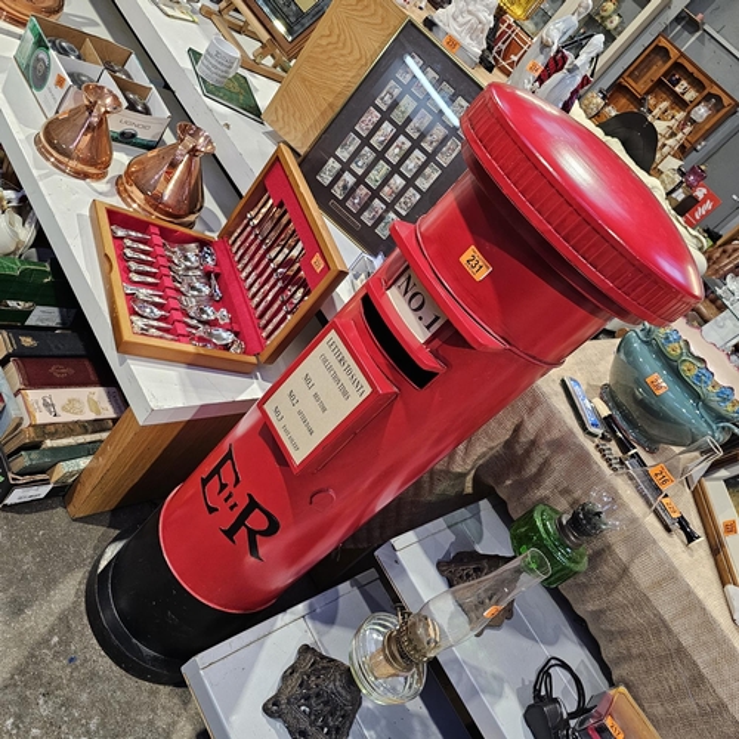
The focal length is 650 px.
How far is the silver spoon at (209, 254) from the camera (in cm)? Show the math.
Edges: (208, 245), (208, 266)
Real size parallel to the image plane: about 6.0 cm
Size in the image = 266 - 245 = 21 px
Depth = focal length * real size / size in the image = 650 * 6.0 / 21 = 185.7 cm
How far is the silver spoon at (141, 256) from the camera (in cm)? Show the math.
Edges: (122, 252), (154, 262)
Real size parallel to the image plane: about 8.4 cm
Size in the image = sqrt((154 - 122)^2 + (262 - 252)^2) = 34 px
Depth = focal length * real size / size in the image = 650 * 8.4 / 34 = 160.6 cm
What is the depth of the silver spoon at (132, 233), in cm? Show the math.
Edges: (110, 229), (150, 239)
Real size parallel to the image plane: about 10.3 cm
Size in the image = sqrt((150 - 110)^2 + (239 - 229)^2) = 41 px
Depth = focal length * real size / size in the image = 650 * 10.3 / 41 = 163.3 cm
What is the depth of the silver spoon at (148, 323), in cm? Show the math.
Edges: (130, 319), (172, 327)
Real size parallel to the image plane: about 9.9 cm
Size in the image = sqrt((172 - 130)^2 + (327 - 319)^2) = 43 px
Depth = focal length * real size / size in the image = 650 * 9.9 / 43 = 149.7 cm
